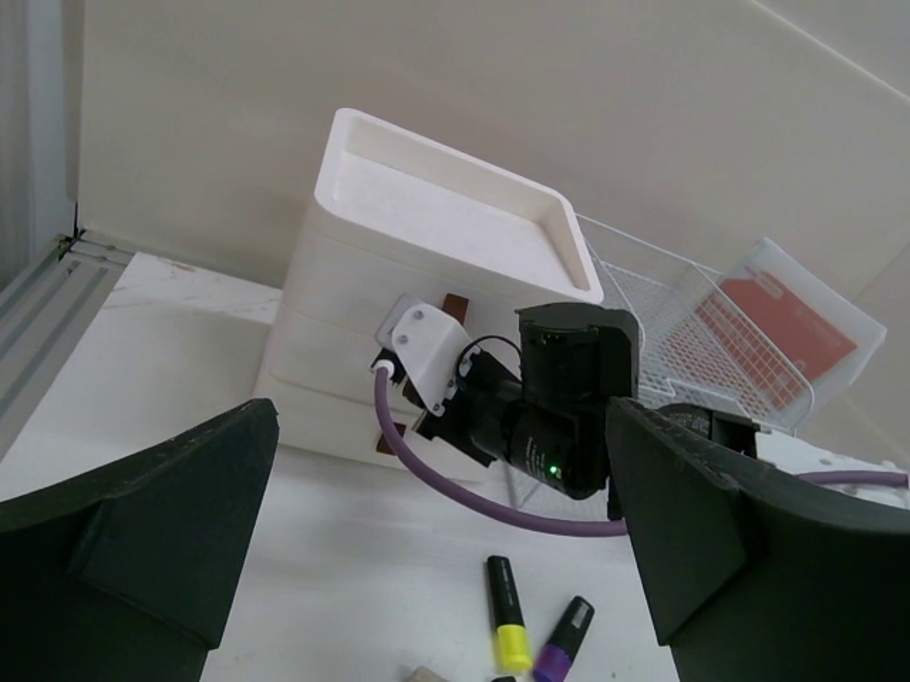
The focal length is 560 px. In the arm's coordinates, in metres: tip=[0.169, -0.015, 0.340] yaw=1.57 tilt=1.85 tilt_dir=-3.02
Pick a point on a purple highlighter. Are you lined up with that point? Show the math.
Purple highlighter: pixel (558, 657)
Where the gripper would land, going straight down: below the picture
Gap right in the picture ≈ 0.238 m
Gap up in the picture ≈ 0.136 m
Picture right, in the arm's axes = (cos(yaw), sin(yaw)) = (cos(1.57), sin(1.57)) = (0.001, 1.000)
Picture up, in the arm's axes = (-sin(yaw), cos(yaw)) = (-1.000, 0.001)
Move = gap right × picture right + gap up × picture up = 0.238 × (0.001, 1.000) + 0.136 × (-1.000, 0.001) = (-0.136, 0.238) m
Target = tip + move = (0.169, -0.015) + (-0.136, 0.238) = (0.033, 0.223) m
Length of the move = √((-0.136)² + 0.238²) = 0.274 m
Lined up (within 0.02 m)? 0.274 ≥ 0.02, so no
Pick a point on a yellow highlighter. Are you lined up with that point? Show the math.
Yellow highlighter: pixel (514, 650)
Where the gripper would land, going straight down: below the picture
Gap right in the picture ≈ 0.197 m
Gap up in the picture ≈ 0.135 m
Picture right, in the arm's axes = (cos(yaw), sin(yaw)) = (cos(1.57), sin(1.57)) = (0.001, 1.000)
Picture up, in the arm's axes = (-sin(yaw), cos(yaw)) = (-1.000, 0.001)
Move = gap right × picture right + gap up × picture up = 0.197 × (0.001, 1.000) + 0.135 × (-1.000, 0.001) = (-0.135, 0.197) m
Target = tip + move = (0.169, -0.015) + (-0.135, 0.197) = (0.034, 0.182) m
Length of the move = √((-0.135)² + 0.197²) = 0.239 m
Lined up (within 0.02 m)? 0.239 ≥ 0.02, so no
